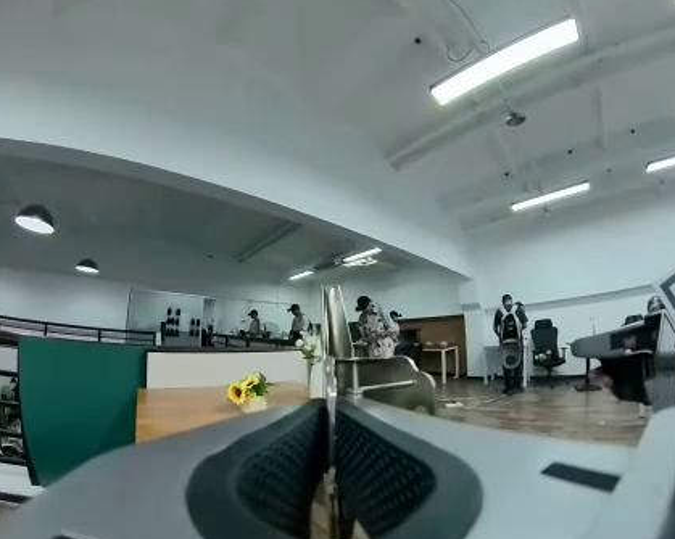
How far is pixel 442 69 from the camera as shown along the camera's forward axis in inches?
81.12

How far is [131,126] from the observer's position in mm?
1219

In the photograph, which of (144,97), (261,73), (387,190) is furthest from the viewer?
(387,190)

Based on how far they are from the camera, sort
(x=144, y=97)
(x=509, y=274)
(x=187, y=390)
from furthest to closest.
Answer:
(x=509, y=274) > (x=144, y=97) > (x=187, y=390)

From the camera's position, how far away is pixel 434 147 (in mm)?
2904

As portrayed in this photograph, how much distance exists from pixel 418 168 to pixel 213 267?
5218 millimetres

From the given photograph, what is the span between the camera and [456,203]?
13.314ft

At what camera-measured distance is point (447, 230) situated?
13.834 ft

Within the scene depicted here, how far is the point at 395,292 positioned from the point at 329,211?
13.699 feet

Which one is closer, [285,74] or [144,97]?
[144,97]

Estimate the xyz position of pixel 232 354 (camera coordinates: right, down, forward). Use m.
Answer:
(-0.655, 0.539, 1.392)

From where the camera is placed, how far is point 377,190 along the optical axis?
298.4 centimetres

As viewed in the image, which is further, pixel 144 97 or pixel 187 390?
pixel 144 97

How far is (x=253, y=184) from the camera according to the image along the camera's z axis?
181.3 centimetres

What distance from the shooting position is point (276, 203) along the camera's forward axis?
6.327 ft

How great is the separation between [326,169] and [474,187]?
2.87 metres

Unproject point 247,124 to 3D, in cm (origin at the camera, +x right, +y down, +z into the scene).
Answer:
(-77.8, -129.3, 188.6)

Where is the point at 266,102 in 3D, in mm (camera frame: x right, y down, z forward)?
(-673, -1662, 2068)

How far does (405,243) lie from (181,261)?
5.34 metres

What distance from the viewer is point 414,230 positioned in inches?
134.04

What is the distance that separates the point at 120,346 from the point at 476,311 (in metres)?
5.42

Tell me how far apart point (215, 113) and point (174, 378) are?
202.1cm

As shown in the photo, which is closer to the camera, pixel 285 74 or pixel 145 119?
pixel 145 119
